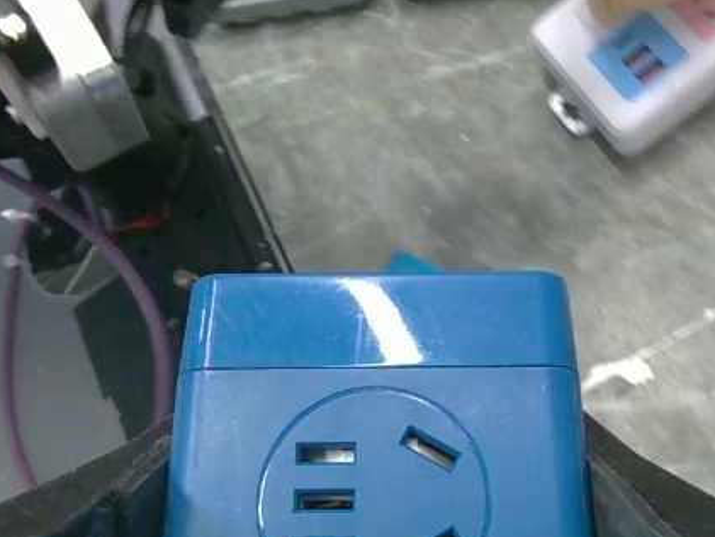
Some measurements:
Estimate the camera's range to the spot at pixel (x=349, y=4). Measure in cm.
45.2 centimeters.
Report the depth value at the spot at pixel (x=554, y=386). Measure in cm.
10.1 centimeters.
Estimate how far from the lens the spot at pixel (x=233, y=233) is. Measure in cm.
43.0 centimeters.
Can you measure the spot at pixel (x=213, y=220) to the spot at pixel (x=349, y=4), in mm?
152 millimeters.
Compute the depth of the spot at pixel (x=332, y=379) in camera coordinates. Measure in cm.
10.4 centimeters.
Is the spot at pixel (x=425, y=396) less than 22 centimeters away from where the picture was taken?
Yep.
